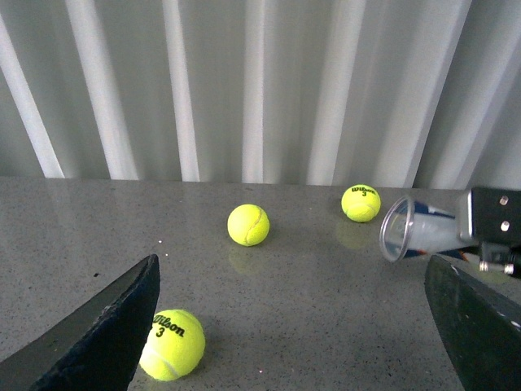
Need the left-right offset of the plastic cup at pixel (407,230) wrt the fingertips. Right: 5.5 in.
How far in front of the end effector tip, along its axis, is the plastic cup at pixel (407,230)? ~7.5 in.
